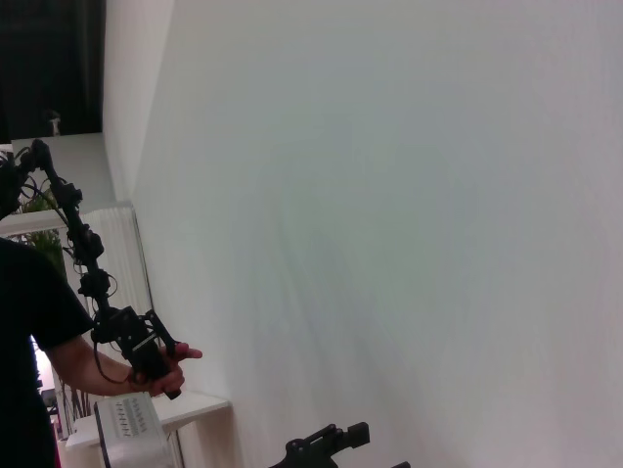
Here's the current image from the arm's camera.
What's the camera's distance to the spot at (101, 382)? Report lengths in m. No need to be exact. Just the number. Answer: 1.2
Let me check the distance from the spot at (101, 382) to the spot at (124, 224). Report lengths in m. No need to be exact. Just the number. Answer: 1.7
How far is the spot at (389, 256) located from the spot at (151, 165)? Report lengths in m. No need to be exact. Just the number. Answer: 1.6
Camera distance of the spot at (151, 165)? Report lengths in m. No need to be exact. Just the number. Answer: 2.1
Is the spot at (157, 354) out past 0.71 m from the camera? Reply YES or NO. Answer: YES
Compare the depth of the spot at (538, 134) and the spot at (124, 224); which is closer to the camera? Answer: spot at (538, 134)
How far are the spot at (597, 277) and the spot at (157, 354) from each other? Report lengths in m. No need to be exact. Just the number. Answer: 0.9
